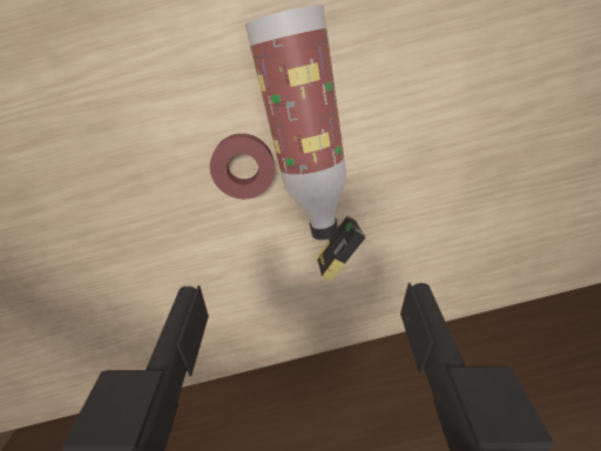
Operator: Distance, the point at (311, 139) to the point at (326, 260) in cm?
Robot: 15.4 cm
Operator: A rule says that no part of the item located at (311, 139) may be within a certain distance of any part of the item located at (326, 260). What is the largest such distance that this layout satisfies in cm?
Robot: 1.4 cm
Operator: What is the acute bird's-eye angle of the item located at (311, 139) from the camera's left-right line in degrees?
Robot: 79 deg
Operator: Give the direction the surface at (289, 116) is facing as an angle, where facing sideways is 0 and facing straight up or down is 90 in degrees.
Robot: 65 deg
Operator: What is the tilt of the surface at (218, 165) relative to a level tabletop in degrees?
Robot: 0 deg
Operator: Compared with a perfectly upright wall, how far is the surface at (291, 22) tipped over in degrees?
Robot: 86 deg
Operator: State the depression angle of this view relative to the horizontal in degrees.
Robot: 61 deg
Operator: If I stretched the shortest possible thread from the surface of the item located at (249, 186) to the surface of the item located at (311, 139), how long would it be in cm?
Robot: 0.7 cm
